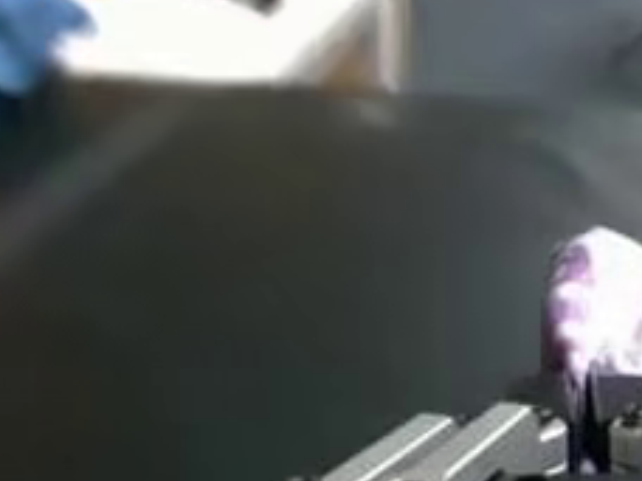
- So how far away from us is the spot at (322, 23) in this picture? Roughly is fine. Write numbers in words.
- eighty-four centimetres
- Quick one: the spot at (246, 234) nearer the lens than the spot at (71, 409)?
- no
- Report the depth value at the spot at (567, 80). Roughly is fine. Write numbers in words.
- three hundred seven centimetres
- Is the spot at (164, 209) more in the foreground than the spot at (18, 412)?
- no
